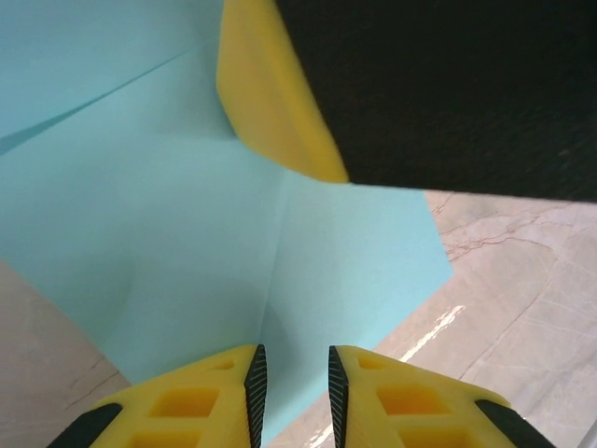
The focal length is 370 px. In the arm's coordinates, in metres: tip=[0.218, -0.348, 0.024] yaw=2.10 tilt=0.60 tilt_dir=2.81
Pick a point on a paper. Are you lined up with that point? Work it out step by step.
Paper: pixel (179, 245)
Going straight down, the gripper lands at: (284, 354)
Offset right in the image ≈ -0.026 m
Offset up in the image ≈ 0.031 m
Image right, in the arm's axes = (cos(yaw), sin(yaw)) = (cos(2.10), sin(2.10)) = (-0.505, 0.863)
Image up, in the arm's axes = (-sin(yaw), cos(yaw)) = (-0.863, -0.505)
Move = offset right × image right + offset up × image up = -0.026 × (-0.505, 0.863) + 0.031 × (-0.863, -0.505) = (-0.014, -0.038) m
New position = tip + move = (0.218, -0.348) + (-0.014, -0.038) = (0.204, -0.386) m
Length of the move = √((-0.014)² + (-0.038)²) = 0.040 m
Lined up (within 0.02 m)? 0.040 ≥ 0.02, so no
